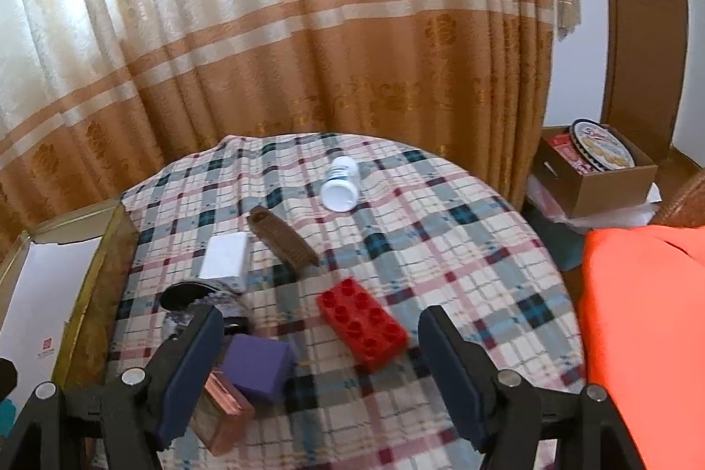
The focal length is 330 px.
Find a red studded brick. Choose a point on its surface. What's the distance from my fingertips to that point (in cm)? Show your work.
Where the fingertips would meet: pixel (322, 313), depth ≈ 12.9 cm
Red studded brick: pixel (364, 328), depth ≈ 19.5 cm
Ahead = object depth - fingertip depth = 19.5 - 12.9 = 6.6 cm
Right of the fingertips ≈ 2.7 cm
Down from the fingertips ≈ 2.9 cm
Total distance = √(ahead² + right² + down²) = √(6.6² + 2.7² + 2.9²) = 7.7 cm
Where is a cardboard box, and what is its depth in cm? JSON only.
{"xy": [596, 186], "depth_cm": 62.2}
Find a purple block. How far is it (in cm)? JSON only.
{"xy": [262, 366], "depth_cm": 18.7}
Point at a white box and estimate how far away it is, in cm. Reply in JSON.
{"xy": [224, 255], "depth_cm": 27.0}
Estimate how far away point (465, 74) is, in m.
0.636
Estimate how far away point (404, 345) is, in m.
0.190
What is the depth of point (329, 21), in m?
0.513
